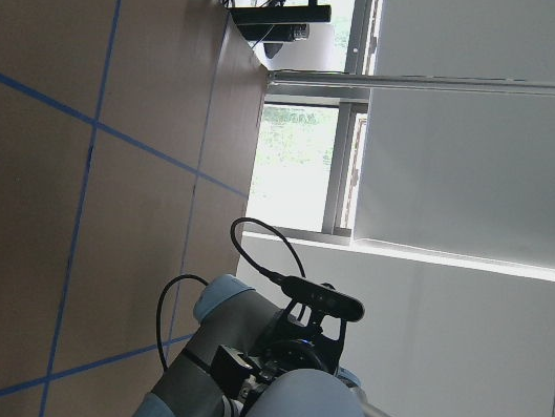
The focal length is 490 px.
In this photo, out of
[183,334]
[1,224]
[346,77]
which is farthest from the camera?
[346,77]

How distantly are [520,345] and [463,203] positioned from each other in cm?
70.4

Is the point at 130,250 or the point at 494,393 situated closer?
the point at 130,250

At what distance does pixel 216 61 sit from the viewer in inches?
45.66

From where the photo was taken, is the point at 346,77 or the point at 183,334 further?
the point at 346,77

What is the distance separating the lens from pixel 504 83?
1397mm

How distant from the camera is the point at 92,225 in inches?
30.64

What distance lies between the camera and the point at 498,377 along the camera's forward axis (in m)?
2.289

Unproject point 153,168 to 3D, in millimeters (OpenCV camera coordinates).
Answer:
(-241, -77, 939)

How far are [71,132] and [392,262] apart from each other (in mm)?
2022

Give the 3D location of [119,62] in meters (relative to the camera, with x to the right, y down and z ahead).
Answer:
(-0.260, -0.239, 0.793)

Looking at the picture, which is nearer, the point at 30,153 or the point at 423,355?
the point at 30,153

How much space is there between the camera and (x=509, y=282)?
2326 mm

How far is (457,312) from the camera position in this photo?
2.369m

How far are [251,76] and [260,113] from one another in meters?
0.146

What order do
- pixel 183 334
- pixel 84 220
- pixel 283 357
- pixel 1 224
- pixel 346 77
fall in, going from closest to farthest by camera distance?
pixel 283 357, pixel 1 224, pixel 84 220, pixel 183 334, pixel 346 77

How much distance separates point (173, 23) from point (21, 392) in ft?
2.283

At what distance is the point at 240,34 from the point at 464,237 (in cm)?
161.6

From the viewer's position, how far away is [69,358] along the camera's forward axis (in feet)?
2.506

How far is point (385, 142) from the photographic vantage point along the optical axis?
2.548 m

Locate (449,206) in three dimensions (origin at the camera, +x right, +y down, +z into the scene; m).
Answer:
(0.843, -0.010, 2.433)

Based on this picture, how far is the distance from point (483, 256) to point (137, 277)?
6.259 ft

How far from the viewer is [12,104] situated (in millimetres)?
590
